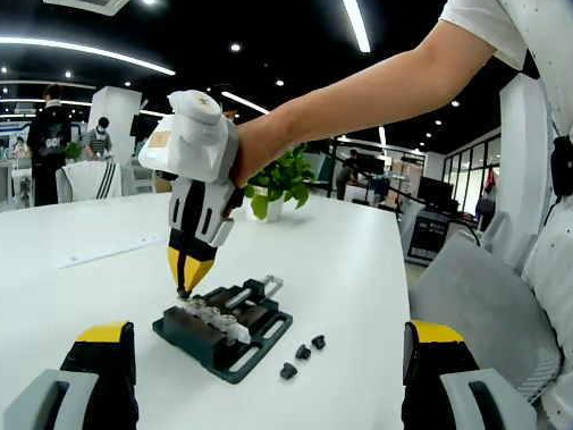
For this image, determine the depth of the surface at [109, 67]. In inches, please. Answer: About 128.0 in from the camera.
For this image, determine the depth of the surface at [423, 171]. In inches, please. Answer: About 225.2 in from the camera.
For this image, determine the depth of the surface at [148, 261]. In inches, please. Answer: About 16.6 in from the camera.
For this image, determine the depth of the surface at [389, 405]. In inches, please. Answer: About 7.1 in from the camera.
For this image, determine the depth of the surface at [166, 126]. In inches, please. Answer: About 6.7 in from the camera.
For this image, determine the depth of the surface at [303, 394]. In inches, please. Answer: About 7.8 in from the camera.
